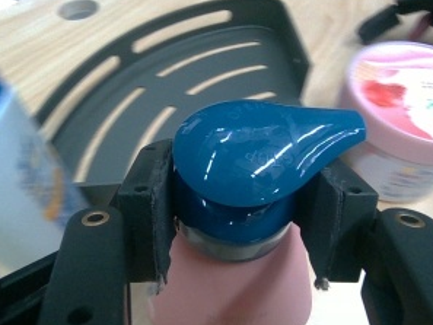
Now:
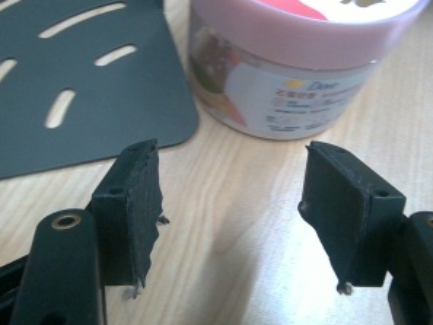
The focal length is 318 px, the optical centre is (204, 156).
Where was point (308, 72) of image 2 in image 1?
[418, 165]
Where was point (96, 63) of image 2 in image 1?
hidden
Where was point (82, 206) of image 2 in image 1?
hidden
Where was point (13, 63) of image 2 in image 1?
hidden
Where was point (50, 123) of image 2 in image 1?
hidden
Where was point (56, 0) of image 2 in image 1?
[229, 87]
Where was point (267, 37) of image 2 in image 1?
[395, 144]
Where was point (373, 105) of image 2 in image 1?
out of view
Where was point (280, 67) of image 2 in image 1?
[399, 160]
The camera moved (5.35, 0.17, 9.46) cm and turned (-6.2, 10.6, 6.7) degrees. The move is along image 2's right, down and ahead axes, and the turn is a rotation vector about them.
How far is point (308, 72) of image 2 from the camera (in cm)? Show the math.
Match in image 1: (418, 165)
Lens distortion: small
Without the rotation = (418, 165) rotated by (6.2, -10.6, -6.7) degrees = (340, 112)
Parallax in y = 112 − 72 = 40 px
Pixels from centre = 112 − 156 = -44 px
Depth = (focal length × move down − pixels from centre × move ahead) / parallax = (318 × 0.17 − (-44) × 9.46) / 40 = (54.06 − (-416.24)) / 40 = 470.3 / 40 = 11.8 cm
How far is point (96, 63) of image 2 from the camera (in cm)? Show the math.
Match in image 1: hidden, so can't triangulate
Depth by eye ≈ 17.7 cm
